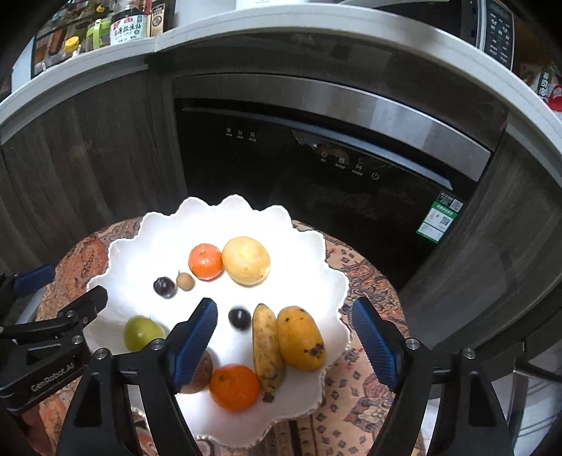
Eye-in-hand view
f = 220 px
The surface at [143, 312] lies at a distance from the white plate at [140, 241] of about 0.091 m.
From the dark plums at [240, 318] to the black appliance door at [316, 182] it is 0.250 m.
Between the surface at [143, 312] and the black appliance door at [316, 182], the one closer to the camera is the surface at [143, 312].
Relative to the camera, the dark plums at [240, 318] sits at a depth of 0.214 m.
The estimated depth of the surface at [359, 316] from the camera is 0.102 m.
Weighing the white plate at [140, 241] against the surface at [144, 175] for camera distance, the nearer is the white plate at [140, 241].
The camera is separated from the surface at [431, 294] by 0.369 m.
